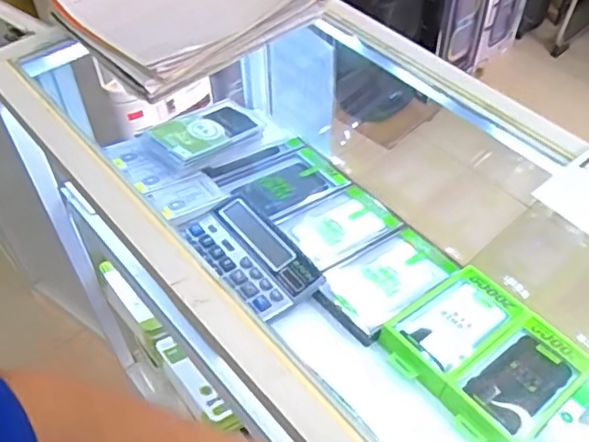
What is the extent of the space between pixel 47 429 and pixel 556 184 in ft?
1.521

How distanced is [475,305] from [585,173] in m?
0.259

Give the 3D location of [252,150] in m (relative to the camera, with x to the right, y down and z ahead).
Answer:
(-0.066, -0.112, 0.961)

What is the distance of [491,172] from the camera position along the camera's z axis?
3.001ft

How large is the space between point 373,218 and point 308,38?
0.959ft

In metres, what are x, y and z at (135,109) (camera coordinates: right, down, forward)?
(-0.413, -0.290, 1.583)

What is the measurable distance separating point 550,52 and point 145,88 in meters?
2.429

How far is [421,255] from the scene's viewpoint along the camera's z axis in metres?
0.847

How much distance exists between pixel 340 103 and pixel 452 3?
1262 millimetres

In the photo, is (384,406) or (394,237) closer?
(384,406)

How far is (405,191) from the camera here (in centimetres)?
92.9

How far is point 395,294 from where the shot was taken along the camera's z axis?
2.607ft

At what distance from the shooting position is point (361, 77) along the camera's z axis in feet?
3.354

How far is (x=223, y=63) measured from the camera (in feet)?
2.266

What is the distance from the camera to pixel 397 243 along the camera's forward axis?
86.0 cm

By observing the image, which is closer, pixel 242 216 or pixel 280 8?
pixel 280 8

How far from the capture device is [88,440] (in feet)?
1.163

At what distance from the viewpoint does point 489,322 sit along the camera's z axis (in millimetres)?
758

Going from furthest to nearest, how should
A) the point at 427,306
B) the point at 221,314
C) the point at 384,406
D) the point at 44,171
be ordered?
the point at 44,171 → the point at 427,306 → the point at 384,406 → the point at 221,314

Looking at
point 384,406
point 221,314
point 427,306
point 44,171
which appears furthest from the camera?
point 44,171

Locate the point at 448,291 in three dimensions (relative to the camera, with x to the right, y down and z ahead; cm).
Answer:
(20.2, 9.2, 78.7)

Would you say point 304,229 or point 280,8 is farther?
point 304,229

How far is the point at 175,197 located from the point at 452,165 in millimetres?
425
